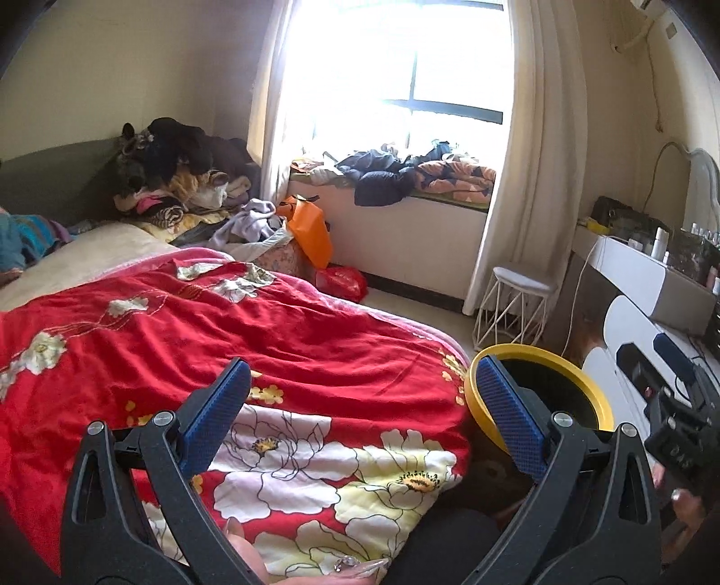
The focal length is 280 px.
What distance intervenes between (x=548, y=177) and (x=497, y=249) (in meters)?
0.50

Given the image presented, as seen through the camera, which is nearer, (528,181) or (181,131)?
(528,181)

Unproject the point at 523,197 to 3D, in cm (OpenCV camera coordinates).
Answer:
(84.8, -46.4, 121.2)

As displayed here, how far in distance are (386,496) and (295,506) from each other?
8.2 cm

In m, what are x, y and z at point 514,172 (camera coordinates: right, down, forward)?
(0.761, -0.564, 1.131)

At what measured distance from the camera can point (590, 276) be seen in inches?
45.54

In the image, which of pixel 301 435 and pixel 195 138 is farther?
pixel 195 138

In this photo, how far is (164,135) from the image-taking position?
1.24 meters

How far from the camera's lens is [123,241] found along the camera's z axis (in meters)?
0.89

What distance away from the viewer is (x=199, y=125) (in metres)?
2.00

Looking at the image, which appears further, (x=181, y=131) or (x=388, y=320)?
(x=181, y=131)

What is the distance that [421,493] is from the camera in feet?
0.69

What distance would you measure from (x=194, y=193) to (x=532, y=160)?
76.93 inches

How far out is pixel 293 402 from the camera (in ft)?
1.00

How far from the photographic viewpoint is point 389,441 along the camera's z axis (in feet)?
0.90

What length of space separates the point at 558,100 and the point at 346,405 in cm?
165.6

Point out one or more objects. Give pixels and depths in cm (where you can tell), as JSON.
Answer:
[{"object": "red flowered blanket", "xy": [252, 333], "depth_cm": 41.4}, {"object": "window ledge", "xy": [448, 201]}, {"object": "orange bag", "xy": [311, 230], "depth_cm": 162.4}, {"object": "sofa", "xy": [272, 259], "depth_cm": 151.1}]

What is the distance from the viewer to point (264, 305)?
0.48 meters
